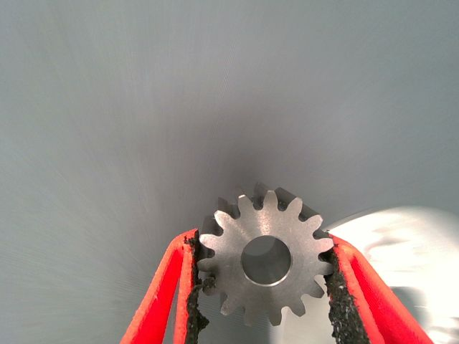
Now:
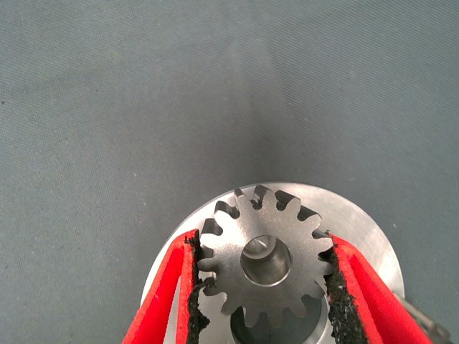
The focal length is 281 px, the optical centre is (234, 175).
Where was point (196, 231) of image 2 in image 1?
on the gripper
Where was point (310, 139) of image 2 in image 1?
[400, 178]
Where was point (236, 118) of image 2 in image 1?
[343, 163]
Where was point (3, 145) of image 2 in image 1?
[165, 187]
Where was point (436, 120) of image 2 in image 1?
out of view
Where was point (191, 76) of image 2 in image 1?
[310, 130]
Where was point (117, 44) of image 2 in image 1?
[254, 106]
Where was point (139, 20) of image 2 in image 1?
[271, 87]
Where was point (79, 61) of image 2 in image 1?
[225, 119]
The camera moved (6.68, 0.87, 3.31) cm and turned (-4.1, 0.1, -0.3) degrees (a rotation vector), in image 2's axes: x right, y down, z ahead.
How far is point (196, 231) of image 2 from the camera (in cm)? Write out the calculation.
In image 1: it moves with the camera, so can't triangulate
Depth by eye ≈ 9.4 cm
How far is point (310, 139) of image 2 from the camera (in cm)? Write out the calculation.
In image 1: (400, 178)
Lens distortion: small
With the camera's turn undone = (400, 178) rotated by (4.1, -0.1, 0.3) degrees = (400, 159)
Disparity in x = 400 - 310 = 90 px
Pixels from centre = 400 - 234 = 166 px
Depth = (focal length · move right - pixels from centre · move ahead) / disparity = (281 · 6.68 - 166 · 3.31) / 90 = (1877.08 - 549.46) / 90 = 1327.62 / 90 = 14.8 cm
